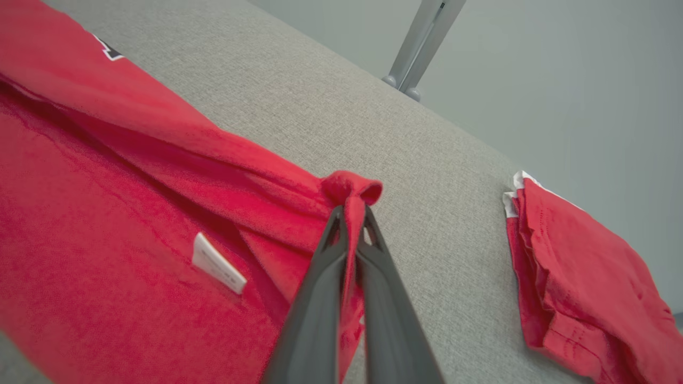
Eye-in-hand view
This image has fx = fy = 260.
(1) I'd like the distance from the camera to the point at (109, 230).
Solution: Roughly 127 millimeters
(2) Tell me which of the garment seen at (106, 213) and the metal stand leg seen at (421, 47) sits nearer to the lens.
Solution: The garment
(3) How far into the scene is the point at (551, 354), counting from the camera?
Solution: Roughly 149 millimeters
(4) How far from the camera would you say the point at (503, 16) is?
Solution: Roughly 472 millimeters
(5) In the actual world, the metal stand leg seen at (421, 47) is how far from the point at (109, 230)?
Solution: Roughly 623 millimeters
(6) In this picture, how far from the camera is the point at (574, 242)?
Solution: Roughly 198 millimeters
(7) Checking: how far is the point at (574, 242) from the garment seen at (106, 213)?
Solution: Roughly 309 millimeters
